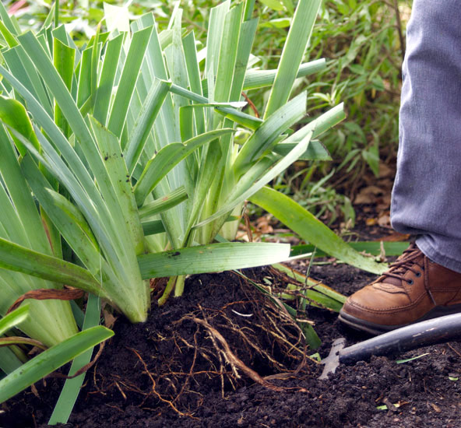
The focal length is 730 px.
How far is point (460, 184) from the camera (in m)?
1.070
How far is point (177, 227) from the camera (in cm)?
99.8
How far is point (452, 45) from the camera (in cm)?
104.4
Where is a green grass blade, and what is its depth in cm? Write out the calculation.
Location: (211, 259)
Edges: (139, 265), (289, 250)
Apparent span = sqrt((289 - 139)^2 + (265 - 250)^2) = 151 px
Actual span ≈ 19.0 cm
Depth = focal length * actual span / apparent span = 730 * 19.0 / 151 = 91.9 cm
